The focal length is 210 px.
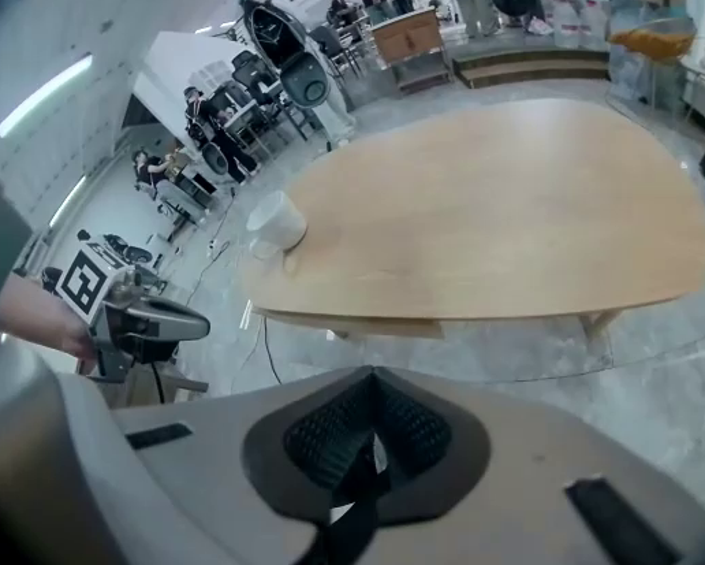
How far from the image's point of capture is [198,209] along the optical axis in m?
3.041

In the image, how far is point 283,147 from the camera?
104.95 inches

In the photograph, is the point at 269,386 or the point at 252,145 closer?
the point at 269,386

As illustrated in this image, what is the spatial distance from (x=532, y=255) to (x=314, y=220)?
0.404m

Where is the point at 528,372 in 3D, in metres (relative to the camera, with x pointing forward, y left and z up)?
(0.463, -0.509, -0.284)

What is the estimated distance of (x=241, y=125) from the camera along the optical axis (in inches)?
85.14

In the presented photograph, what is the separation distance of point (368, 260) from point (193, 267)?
285.1cm

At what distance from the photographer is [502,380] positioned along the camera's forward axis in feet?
1.631

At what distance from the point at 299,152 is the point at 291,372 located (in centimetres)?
236.5

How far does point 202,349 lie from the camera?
139.8 cm

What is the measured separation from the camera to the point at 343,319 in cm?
30.8

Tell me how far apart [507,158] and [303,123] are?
289.6cm

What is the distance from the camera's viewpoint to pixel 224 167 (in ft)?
8.475

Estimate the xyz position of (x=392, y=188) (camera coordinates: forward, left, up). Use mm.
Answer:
(360, -76, 181)

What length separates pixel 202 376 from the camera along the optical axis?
127.1 centimetres

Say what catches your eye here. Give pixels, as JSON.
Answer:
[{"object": "drawer", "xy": [357, 324]}]

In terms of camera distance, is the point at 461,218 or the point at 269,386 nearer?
the point at 461,218
